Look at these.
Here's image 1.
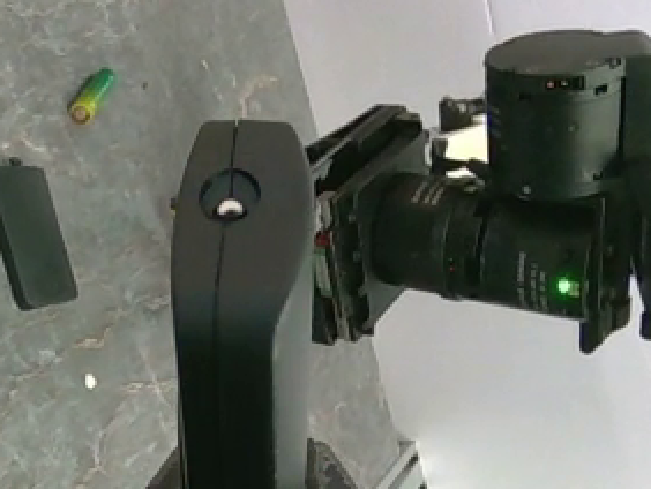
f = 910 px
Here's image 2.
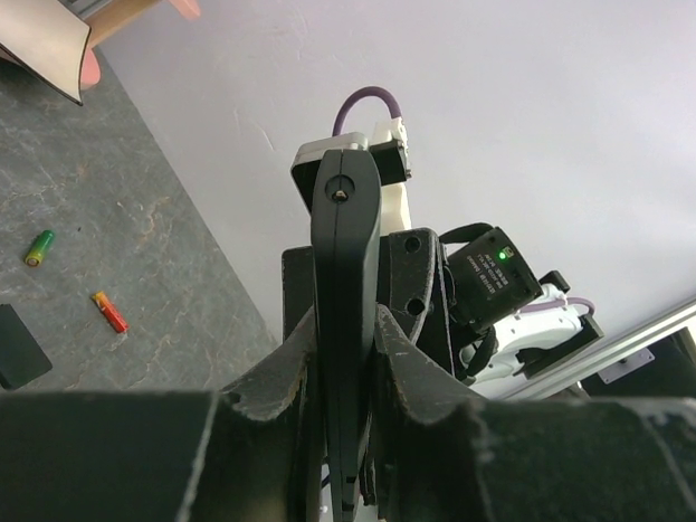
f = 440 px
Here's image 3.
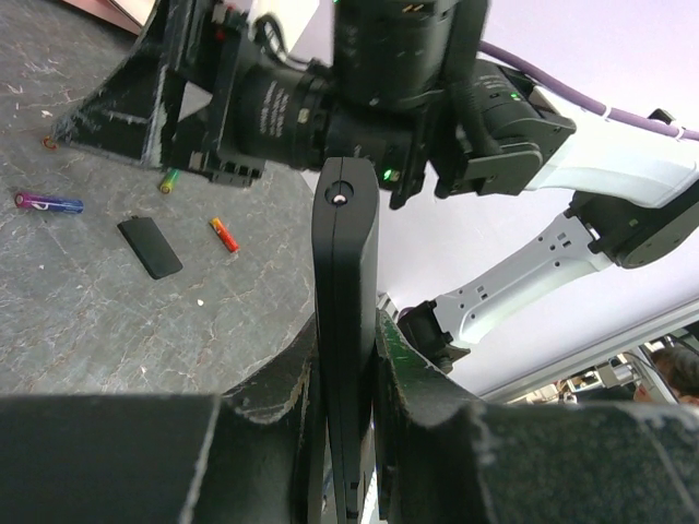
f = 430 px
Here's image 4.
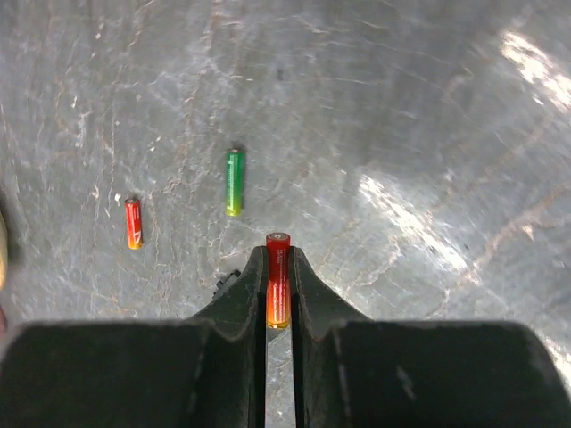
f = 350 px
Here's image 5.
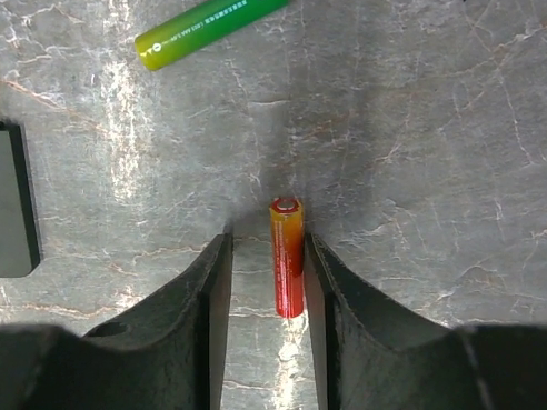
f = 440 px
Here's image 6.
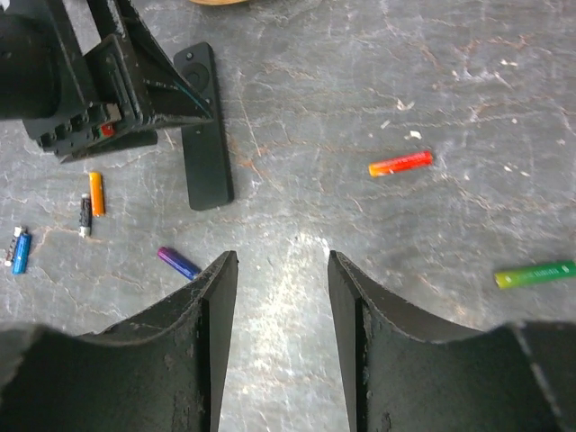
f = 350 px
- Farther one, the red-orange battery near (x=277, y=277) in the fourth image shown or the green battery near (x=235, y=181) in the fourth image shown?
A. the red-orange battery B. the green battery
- B.
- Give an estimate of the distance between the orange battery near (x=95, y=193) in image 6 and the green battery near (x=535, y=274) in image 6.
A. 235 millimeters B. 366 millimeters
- B.
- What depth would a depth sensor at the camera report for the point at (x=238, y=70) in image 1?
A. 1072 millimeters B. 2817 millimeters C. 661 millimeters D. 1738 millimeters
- C.
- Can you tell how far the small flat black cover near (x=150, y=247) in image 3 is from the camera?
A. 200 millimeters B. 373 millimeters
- B.
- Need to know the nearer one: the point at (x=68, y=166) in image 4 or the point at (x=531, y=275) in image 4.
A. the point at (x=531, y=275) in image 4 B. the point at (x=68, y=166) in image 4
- A.
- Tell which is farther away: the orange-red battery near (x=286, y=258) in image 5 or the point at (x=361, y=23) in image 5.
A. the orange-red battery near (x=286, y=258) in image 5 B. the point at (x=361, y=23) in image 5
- A.
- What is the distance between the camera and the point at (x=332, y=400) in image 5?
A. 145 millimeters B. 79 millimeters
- B.
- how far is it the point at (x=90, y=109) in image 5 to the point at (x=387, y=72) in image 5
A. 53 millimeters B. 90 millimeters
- B.
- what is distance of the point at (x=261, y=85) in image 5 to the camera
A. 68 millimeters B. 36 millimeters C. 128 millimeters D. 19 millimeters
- C.
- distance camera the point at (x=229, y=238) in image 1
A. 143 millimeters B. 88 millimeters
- B.
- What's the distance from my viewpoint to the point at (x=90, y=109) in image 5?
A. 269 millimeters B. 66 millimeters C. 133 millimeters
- C.
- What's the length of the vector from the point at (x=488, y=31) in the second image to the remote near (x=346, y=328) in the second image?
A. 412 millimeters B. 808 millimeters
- B.
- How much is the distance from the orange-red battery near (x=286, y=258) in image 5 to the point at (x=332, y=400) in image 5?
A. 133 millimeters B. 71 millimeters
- B.
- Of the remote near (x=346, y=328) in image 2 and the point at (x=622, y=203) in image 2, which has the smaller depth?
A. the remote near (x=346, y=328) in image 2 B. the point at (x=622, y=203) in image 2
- A.
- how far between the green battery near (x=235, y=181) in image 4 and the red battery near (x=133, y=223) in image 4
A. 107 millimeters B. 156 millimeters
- A.
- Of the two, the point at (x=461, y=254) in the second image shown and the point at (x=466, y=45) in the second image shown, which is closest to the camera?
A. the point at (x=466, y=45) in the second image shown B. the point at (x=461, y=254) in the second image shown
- B.
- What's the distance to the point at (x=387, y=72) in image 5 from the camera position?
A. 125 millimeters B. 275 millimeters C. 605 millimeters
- A.
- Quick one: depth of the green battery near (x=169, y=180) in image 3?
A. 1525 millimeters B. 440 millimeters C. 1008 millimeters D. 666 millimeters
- B.
